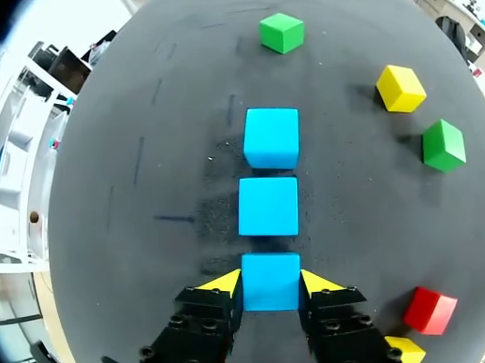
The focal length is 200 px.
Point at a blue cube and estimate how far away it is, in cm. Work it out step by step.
Pixel: (271, 127)
Opposite edges: (244, 138), (298, 138)
Apparent span = 298 − 244 = 54 px
True span ≈ 3.0 cm
Distance from the camera = focal length × true span / apparent span = 200 × 3.0 / 54 = 11.1 cm
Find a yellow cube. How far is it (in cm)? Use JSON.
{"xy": [399, 86], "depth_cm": 10.9}
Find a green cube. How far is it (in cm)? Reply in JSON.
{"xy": [281, 30], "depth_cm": 12.3}
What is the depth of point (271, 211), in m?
0.10
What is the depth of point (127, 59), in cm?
17.5
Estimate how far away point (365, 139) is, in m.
0.13
